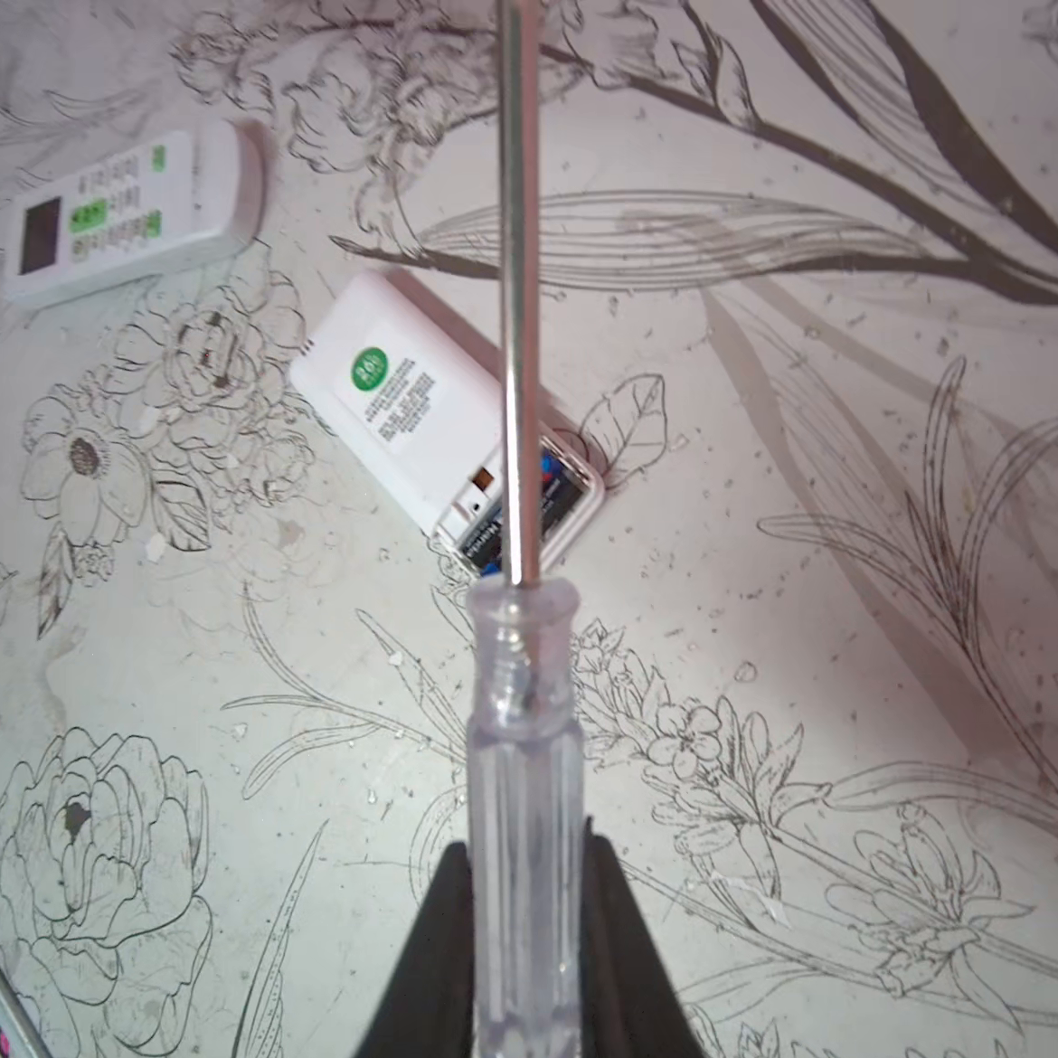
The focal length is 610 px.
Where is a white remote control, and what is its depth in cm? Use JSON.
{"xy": [161, 209], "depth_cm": 27.3}
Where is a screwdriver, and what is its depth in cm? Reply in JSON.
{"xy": [523, 1023], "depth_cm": 7.4}
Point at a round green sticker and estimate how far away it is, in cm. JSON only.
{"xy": [372, 363], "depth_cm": 22.4}
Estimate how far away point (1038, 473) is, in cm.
16.9
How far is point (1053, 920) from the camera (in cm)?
15.5
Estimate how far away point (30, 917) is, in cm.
26.8
